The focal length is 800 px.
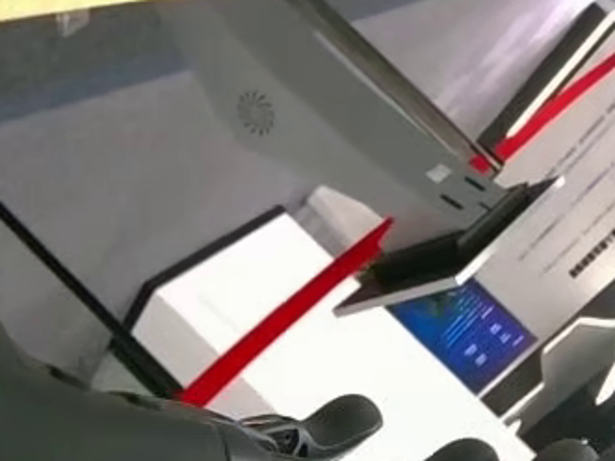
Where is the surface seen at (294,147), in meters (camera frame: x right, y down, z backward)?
(-0.018, -0.166, -1.658)

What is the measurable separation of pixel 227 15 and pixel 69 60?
1.553ft

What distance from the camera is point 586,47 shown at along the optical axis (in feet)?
16.063

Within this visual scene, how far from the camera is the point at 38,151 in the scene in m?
2.138

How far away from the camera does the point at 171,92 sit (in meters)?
2.350

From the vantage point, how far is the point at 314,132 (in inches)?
63.29

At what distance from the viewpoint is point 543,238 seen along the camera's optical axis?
18.391 ft

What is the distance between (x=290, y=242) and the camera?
12.400 ft

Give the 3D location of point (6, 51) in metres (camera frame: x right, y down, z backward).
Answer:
(-0.594, -0.363, -1.793)

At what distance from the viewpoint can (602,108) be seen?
531.9 cm

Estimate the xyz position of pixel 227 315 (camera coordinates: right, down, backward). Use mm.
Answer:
(-308, 349, -3416)

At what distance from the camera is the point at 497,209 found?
149.3 centimetres

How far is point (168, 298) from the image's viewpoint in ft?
10.996
